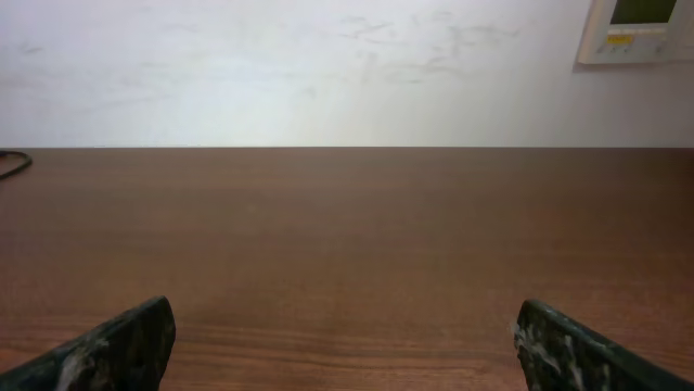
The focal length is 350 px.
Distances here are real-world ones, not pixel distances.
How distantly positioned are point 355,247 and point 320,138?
0.29 m

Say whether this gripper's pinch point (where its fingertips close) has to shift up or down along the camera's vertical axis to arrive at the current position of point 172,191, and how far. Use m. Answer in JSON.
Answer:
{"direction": "up", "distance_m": 0.038}

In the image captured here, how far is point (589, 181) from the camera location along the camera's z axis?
508 mm

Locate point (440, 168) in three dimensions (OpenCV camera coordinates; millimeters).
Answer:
(152, -39, 552)

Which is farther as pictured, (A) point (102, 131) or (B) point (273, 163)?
(A) point (102, 131)

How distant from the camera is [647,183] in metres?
0.50

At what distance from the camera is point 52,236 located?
420 mm

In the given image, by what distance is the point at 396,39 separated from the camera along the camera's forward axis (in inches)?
21.41

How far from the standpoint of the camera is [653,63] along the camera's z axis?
53.8 centimetres

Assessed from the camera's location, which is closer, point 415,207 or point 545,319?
point 545,319

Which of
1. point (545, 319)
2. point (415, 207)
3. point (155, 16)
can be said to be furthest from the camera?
point (155, 16)

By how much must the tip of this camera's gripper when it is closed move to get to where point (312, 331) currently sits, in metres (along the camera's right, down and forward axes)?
(-0.026, 0.081, 0.201)

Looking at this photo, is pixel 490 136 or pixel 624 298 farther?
pixel 490 136

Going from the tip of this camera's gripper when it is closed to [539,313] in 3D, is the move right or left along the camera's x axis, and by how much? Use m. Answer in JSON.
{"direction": "right", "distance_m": 0.048}

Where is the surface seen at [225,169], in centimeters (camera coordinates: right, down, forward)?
(-19.2, -3.9, 56.7)

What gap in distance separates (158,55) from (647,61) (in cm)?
76.9

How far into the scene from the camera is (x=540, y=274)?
348 millimetres

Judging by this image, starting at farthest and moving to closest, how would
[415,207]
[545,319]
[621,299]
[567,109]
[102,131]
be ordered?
[102,131], [567,109], [415,207], [621,299], [545,319]

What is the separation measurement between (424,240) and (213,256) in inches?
9.26

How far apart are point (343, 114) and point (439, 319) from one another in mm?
400

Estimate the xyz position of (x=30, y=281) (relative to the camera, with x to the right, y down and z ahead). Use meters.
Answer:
(-0.317, 0.089, 0.353)

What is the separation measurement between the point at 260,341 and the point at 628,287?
34.4cm

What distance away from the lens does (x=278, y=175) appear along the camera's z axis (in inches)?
21.43

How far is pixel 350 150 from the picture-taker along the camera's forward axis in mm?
622

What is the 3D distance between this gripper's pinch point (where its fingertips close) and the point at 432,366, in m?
0.21

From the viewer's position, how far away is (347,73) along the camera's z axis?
57.3 centimetres

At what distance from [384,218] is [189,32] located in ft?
1.41
